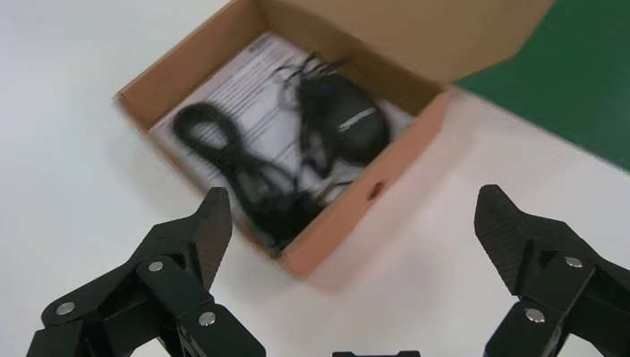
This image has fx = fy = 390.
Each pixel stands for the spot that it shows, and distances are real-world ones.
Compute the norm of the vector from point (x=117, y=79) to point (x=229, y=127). About 174 mm
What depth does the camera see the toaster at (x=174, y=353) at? Not in this picture
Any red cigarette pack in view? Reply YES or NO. NO
